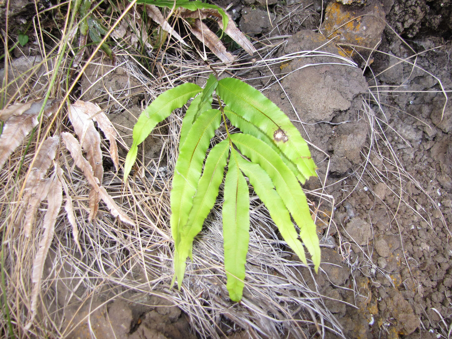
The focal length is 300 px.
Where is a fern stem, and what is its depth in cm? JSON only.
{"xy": [223, 116], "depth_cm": 24.2}
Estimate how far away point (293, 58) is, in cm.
27.4
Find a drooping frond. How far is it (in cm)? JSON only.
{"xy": [236, 228], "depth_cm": 20.8}
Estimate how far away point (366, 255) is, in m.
0.254
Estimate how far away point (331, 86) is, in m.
0.263
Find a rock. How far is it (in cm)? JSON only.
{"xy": [322, 101], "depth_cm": 26.1}
